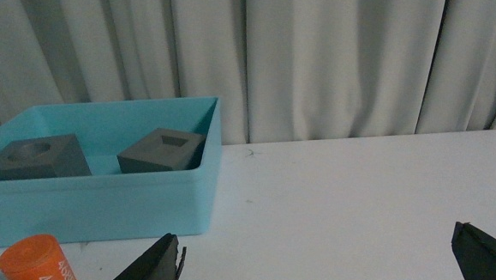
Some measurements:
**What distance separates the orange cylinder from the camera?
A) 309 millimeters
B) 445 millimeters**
A) 309 millimeters

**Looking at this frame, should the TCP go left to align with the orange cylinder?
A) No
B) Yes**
B) Yes

